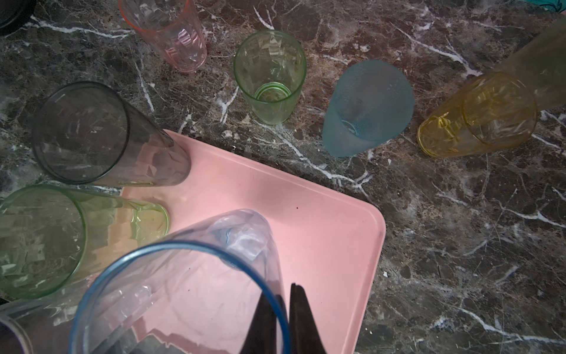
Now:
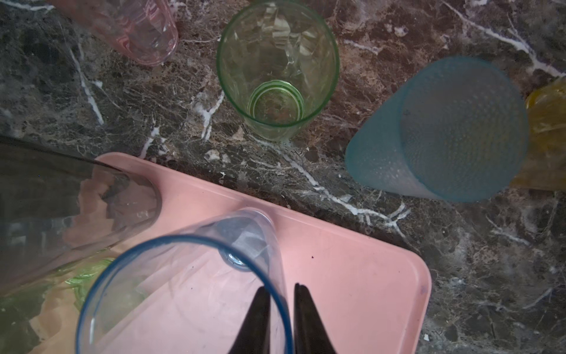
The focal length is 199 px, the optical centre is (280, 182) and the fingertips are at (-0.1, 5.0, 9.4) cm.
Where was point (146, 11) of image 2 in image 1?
[190, 37]
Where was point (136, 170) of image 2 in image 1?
[176, 141]
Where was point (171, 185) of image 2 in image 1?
[198, 153]
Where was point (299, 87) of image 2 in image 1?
[289, 87]
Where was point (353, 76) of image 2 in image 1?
[329, 79]
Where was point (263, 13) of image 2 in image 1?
[263, 39]
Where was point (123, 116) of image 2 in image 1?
[167, 107]
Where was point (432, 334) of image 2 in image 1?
[390, 272]
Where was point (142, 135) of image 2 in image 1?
[179, 119]
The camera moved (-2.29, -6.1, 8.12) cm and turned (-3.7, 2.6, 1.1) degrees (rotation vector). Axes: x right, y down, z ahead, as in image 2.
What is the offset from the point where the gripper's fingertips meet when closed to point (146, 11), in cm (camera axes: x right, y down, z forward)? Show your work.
Match in image 1: (190, 37)
Lens distortion: small
Without the rotation = (190, 37) rotated by (3.7, -2.6, -1.1) degrees = (171, 15)
Disparity in x = 171 - 146 = 25 px
Pixels from centre = 171 - 280 = -109 px
Depth = (focal length * move right - pixels from centre * move ahead) / disparity = (199 * (-2.29) - (-109) * 8.12) / 25 = (-455.71 - (-885.08)) / 25 = 429.37 / 25 = 17.2 cm
Right of the camera ≈ -11.6 cm
Down from the camera ≈ -13.9 cm
From the fingertips = (right, down, depth) - fingertips = (-11.6, -13.9, 17.2) - (-0.1, 5.0, 9.4) = (-11.5, -18.9, 7.8) cm
Would the fingertips close on that exact spot? no
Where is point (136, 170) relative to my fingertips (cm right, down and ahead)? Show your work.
Match in image 1: (176, 141)
Lens distortion: small, but non-square pixels can throw off triangulation
Depth ≈ 21.1 cm
Right of the camera = (x - centre x) * depth / focal length = (136 - 280) * 21.1 / 199 = -15.3 cm
Down from the camera = (y - centre y) * depth / focal length = (170 - 182) * 21.1 / 199 = -1.3 cm
From the fingertips = (right, down, depth) - fingertips = (-15.3, -1.3, 21.1) - (-0.1, 5.0, 9.4) = (-15.2, -6.3, 11.7) cm
Would the fingertips close on that exact spot? no
